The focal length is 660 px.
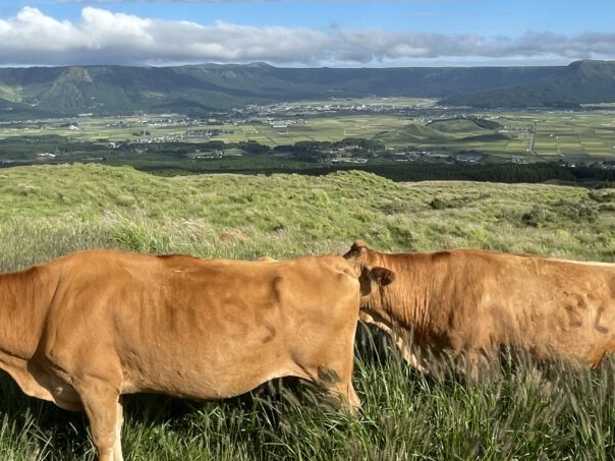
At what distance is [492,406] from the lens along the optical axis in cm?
443

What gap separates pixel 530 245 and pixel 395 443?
727 inches

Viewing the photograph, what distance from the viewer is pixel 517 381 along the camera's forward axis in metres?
4.66

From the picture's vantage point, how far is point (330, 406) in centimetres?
469

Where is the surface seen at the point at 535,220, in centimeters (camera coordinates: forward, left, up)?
(3084, -1078, 48)

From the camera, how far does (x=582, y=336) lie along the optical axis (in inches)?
225

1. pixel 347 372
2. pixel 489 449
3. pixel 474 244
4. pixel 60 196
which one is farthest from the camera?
pixel 60 196

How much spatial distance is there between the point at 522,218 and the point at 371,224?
30.6 ft

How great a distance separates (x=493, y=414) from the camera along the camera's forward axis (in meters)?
4.41

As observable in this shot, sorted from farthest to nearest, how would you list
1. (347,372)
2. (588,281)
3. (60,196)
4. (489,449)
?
(60,196), (588,281), (347,372), (489,449)

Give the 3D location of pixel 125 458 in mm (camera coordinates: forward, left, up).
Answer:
(4869, 1279, -1603)

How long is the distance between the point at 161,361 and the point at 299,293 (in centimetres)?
105

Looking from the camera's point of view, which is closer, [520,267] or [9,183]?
[520,267]

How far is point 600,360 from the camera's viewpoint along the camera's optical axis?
5.72 meters

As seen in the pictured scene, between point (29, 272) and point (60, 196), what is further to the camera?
point (60, 196)

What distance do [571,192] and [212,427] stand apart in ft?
164

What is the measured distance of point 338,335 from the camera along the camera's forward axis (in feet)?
15.9

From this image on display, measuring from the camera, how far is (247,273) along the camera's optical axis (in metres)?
4.89

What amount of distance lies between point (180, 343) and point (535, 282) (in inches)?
124

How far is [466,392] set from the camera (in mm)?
4753

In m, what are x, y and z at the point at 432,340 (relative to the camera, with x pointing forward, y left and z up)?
(5.87, -1.10, -0.96)

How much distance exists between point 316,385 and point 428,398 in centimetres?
81
